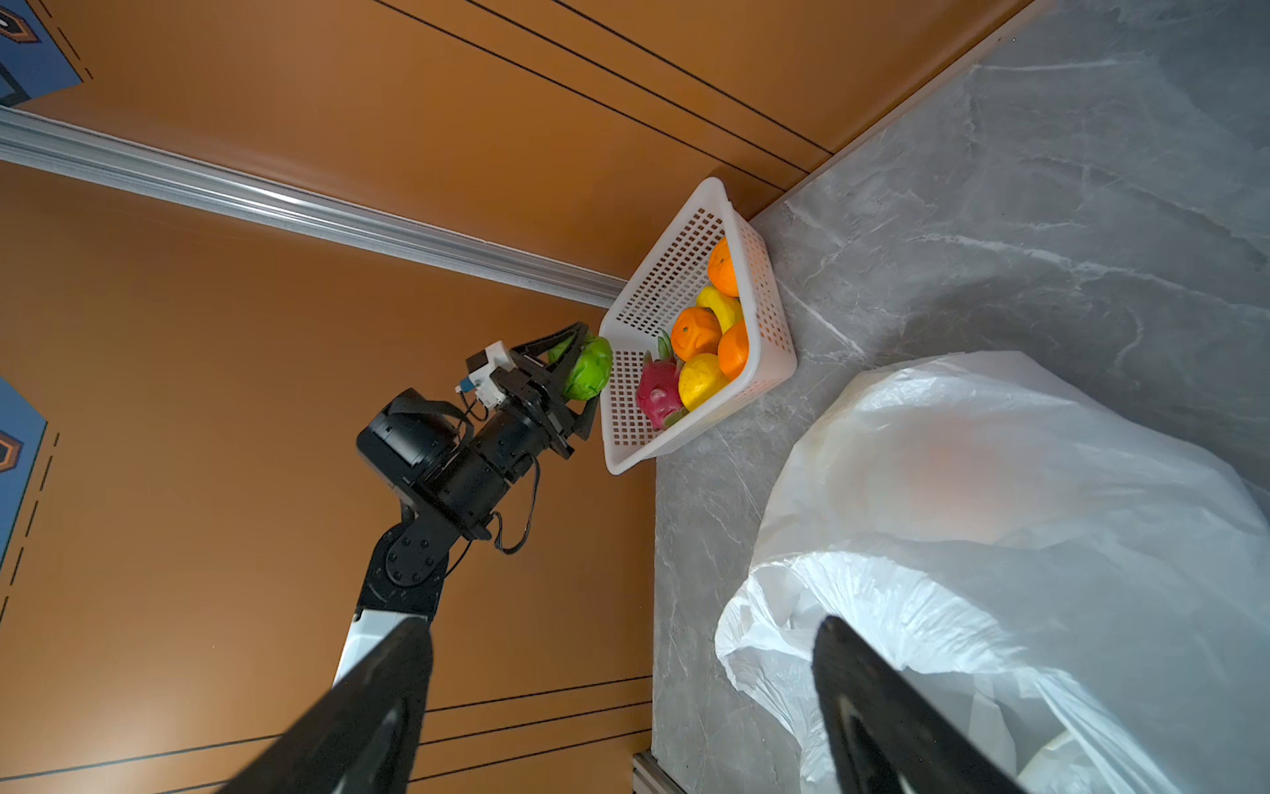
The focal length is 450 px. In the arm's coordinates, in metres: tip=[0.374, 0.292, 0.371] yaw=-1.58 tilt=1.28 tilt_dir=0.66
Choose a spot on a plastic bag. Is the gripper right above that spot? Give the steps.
Plastic bag: at (1034, 547)
Spot straight below the gripper: (1093, 604)
Offset right in the picture: about -0.018 m
Offset up in the picture: about 0.022 m
Picture right, in the arm's axes = (cos(yaw), sin(yaw)) = (cos(-1.58), sin(-1.58)) = (-0.009, -1.000)
Picture up, in the arm's axes = (-sin(yaw), cos(yaw)) = (1.000, -0.009)
Move = offset right * picture right + offset up * picture up = -0.018 * (-0.009, -1.000) + 0.022 * (1.000, -0.009) = (0.022, 0.018) m
Target = tip + move = (0.374, 0.292) + (0.022, 0.018) = (0.396, 0.310) m
Length of the move = sqrt(0.022^2 + 0.018^2) = 0.028 m
Lined up (within 0.02 m)? 0.028 >= 0.02, so no
